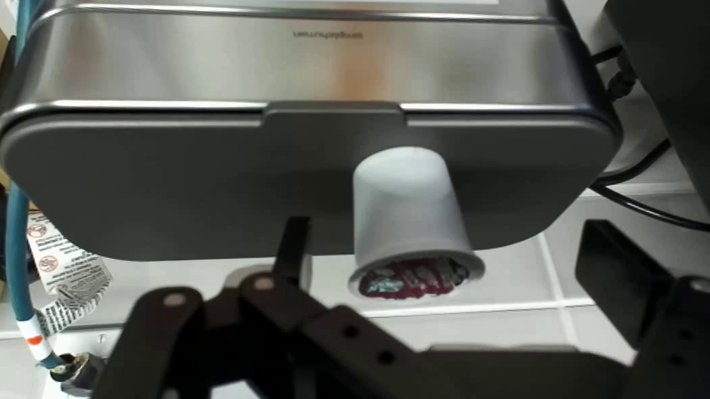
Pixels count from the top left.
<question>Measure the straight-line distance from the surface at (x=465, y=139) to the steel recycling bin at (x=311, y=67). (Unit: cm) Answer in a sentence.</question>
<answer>A straight line from the surface at (x=465, y=139) to the steel recycling bin at (x=311, y=67) would be 6.2 cm long.</answer>
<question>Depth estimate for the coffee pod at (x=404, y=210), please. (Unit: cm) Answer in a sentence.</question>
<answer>Relative to the camera, the coffee pod at (x=404, y=210) sits at a depth of 17.0 cm.</answer>
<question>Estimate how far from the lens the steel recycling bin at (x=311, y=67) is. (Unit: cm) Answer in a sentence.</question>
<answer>The camera sees the steel recycling bin at (x=311, y=67) at a depth of 17.5 cm.</answer>
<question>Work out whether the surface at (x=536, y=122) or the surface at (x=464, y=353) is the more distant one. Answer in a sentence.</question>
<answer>Depth comparison of the surface at (x=536, y=122) and the surface at (x=464, y=353): the farther is the surface at (x=536, y=122).</answer>
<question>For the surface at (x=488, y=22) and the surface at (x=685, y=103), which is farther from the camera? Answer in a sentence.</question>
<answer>Of the surface at (x=488, y=22) and the surface at (x=685, y=103), the one farther from the camera is the surface at (x=685, y=103).</answer>
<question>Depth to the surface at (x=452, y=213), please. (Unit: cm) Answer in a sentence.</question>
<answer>The camera is separated from the surface at (x=452, y=213) by 17.6 cm.</answer>
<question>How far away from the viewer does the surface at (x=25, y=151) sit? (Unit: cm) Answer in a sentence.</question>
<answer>Measured from the camera, the surface at (x=25, y=151) is 16.8 cm away.</answer>
